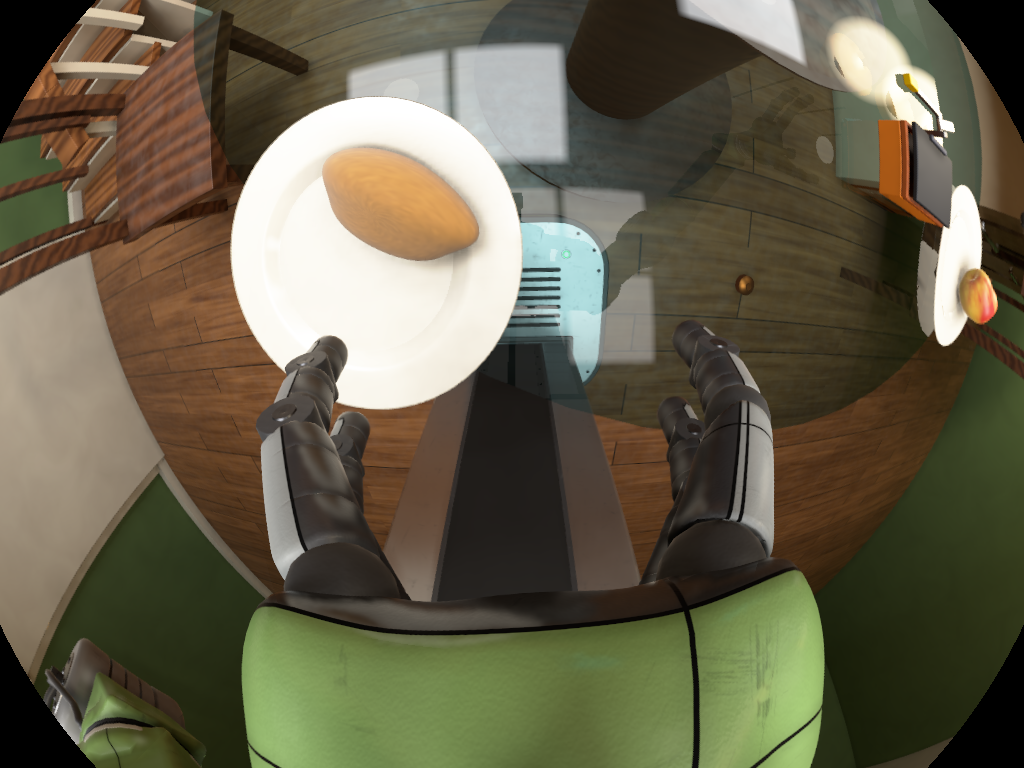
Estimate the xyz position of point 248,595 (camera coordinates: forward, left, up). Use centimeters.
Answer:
(219.7, 261.4, -209.8)

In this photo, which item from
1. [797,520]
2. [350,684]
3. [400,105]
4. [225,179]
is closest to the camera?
[350,684]

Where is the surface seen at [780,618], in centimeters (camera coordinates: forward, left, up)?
(2.3, -3.0, -2.6)

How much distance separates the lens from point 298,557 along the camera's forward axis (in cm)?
4.0

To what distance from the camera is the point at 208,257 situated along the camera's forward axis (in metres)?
0.899

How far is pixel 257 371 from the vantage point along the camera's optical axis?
1.152 m

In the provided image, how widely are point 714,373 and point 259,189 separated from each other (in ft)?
1.061

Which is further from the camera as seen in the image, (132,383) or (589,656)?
(132,383)

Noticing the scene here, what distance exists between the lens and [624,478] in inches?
54.97

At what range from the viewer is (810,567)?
7.307ft

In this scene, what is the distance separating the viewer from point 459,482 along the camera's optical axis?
420 mm

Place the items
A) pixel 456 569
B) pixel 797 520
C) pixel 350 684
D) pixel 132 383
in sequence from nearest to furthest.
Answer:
pixel 350 684, pixel 456 569, pixel 132 383, pixel 797 520

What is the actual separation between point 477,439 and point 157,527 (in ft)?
9.613

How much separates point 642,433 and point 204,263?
190.7 centimetres

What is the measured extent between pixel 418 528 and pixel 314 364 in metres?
0.312

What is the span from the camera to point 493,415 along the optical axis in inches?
21.60

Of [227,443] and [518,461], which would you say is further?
[227,443]

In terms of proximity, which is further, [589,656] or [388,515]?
[388,515]

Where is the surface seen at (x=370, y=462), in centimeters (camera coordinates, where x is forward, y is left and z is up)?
(137.1, 61.6, -34.2)

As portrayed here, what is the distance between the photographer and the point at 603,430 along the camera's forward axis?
4.146 ft

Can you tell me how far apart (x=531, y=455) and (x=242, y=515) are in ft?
7.886

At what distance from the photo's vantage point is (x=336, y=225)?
8.78 inches

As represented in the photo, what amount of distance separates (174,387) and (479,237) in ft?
6.769
